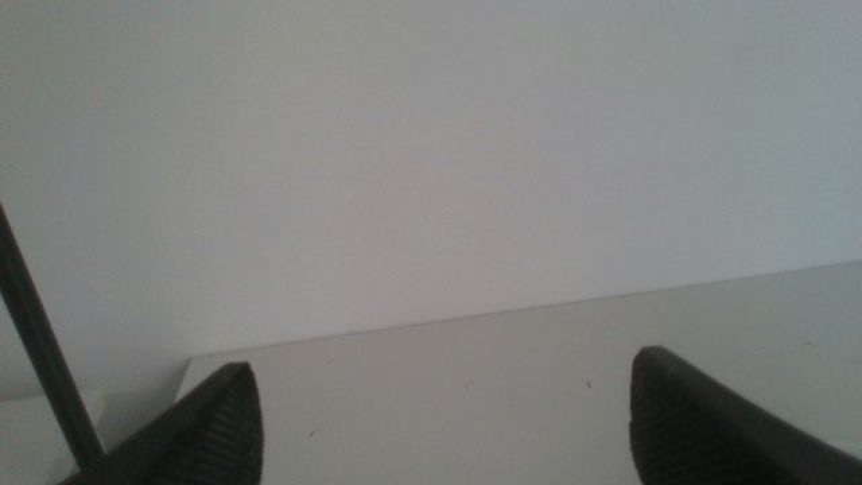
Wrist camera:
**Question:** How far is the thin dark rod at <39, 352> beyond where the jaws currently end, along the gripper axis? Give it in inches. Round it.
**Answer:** Approx. 10 in.

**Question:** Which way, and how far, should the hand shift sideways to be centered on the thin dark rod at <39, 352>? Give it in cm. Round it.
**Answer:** Just about 26 cm left.

